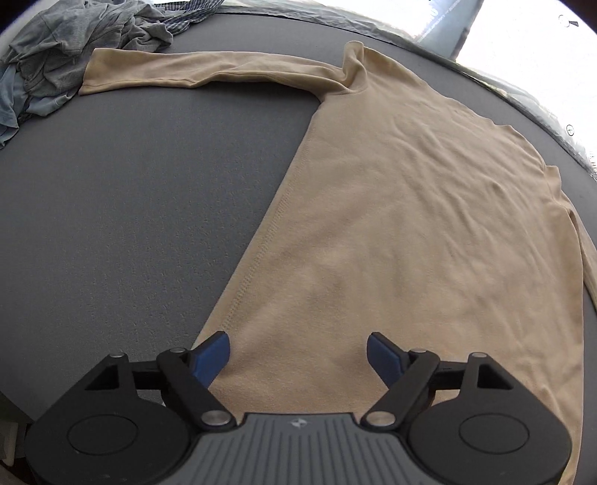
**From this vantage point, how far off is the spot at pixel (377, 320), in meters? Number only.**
0.169

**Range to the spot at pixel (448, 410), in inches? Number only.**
2.3

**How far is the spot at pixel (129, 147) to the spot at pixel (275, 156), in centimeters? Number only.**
14.7

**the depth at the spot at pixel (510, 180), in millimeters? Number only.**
256

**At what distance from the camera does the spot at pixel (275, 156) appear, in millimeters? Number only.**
221

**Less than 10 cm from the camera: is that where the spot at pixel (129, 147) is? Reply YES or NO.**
NO

